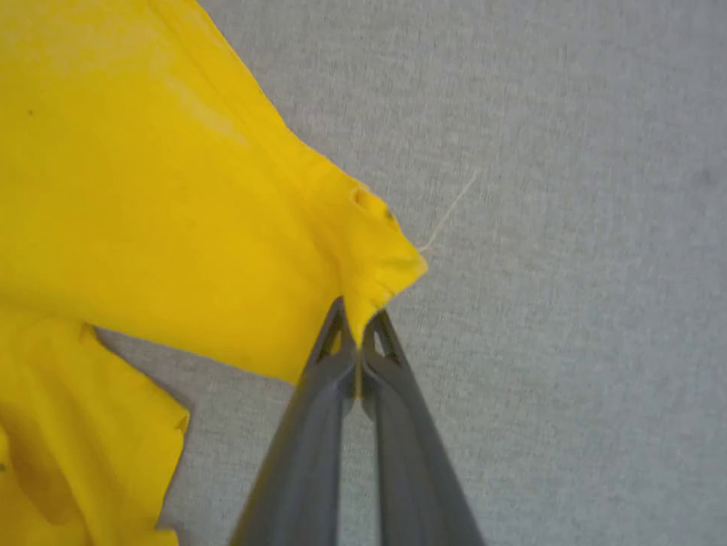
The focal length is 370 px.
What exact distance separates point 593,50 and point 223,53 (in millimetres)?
167

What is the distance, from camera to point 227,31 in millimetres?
160

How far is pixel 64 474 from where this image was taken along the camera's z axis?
5.43 inches

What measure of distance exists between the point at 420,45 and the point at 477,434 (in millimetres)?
171

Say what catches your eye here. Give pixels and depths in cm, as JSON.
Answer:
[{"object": "garment", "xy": [86, 190], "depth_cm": 14.2}]

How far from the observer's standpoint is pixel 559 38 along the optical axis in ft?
0.570

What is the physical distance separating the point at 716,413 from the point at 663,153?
0.119m

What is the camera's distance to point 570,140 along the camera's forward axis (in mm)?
169

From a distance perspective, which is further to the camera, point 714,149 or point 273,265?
point 714,149

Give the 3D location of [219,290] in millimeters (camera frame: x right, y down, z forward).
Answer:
(-57, 7, 145)

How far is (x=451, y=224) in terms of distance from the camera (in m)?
0.160

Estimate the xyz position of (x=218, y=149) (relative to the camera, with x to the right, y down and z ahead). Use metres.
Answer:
(-0.057, -0.049, 0.145)

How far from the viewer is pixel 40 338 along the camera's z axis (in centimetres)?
14.3

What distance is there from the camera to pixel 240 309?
14.6 centimetres

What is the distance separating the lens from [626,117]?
0.567ft

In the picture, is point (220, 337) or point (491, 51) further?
point (491, 51)

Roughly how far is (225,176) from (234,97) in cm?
3.3
